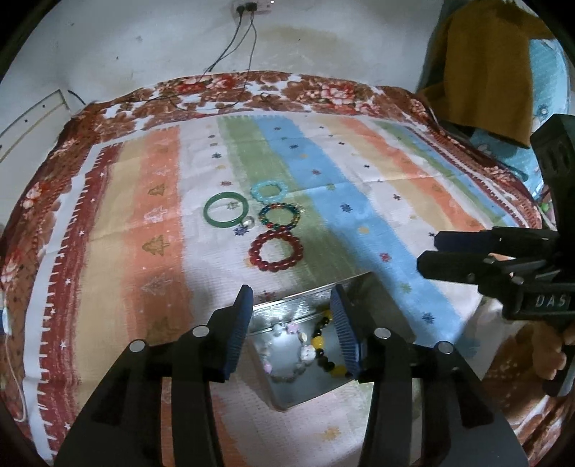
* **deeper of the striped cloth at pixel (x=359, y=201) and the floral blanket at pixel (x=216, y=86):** floral blanket
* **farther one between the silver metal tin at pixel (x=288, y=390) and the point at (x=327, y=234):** point at (x=327, y=234)
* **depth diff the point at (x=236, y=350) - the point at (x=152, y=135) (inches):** -16.5
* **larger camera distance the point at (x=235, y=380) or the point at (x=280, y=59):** point at (x=280, y=59)
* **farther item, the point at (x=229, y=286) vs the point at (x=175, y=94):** point at (x=175, y=94)
